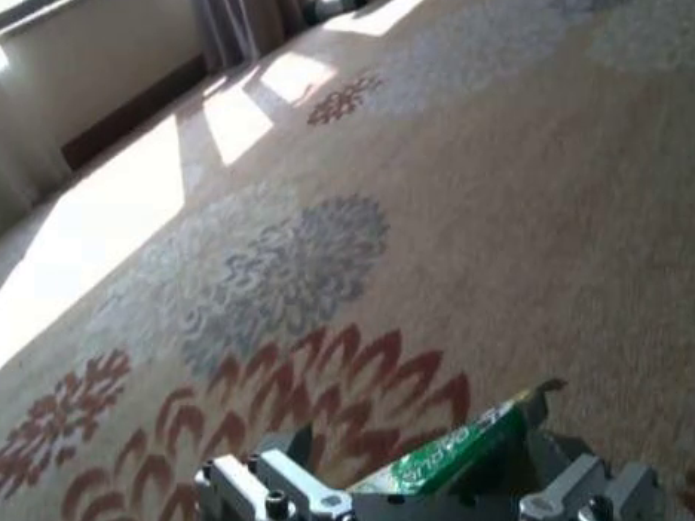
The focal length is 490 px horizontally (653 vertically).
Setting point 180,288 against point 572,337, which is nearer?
point 572,337

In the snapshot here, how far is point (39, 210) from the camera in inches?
78.16

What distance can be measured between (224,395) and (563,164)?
1.562ft

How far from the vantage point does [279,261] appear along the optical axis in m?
0.768

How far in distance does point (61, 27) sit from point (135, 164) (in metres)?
0.821

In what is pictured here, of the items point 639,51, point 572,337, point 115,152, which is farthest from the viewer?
point 115,152

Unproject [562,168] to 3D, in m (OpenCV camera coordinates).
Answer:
(0.276, -0.089, 0.598)

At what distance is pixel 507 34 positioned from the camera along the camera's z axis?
1035mm

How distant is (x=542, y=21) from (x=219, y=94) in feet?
4.688

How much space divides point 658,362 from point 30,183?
7.620ft

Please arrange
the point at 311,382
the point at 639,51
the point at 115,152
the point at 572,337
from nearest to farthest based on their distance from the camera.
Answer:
the point at 572,337, the point at 311,382, the point at 639,51, the point at 115,152

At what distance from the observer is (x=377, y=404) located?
462mm

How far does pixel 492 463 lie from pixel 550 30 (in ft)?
2.750

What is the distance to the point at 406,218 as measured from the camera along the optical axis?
0.683m

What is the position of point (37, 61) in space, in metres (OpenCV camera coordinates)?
(-1.303, -0.630, 2.199)

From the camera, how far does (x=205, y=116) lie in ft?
6.121

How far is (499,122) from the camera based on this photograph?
0.765m

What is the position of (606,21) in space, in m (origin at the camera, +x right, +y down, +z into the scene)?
(0.480, -0.333, 0.856)

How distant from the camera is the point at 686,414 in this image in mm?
315

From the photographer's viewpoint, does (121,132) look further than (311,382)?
Yes

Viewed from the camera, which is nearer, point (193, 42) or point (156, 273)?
point (156, 273)

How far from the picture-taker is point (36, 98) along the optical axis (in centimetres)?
220.5

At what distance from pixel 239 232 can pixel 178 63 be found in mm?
1915
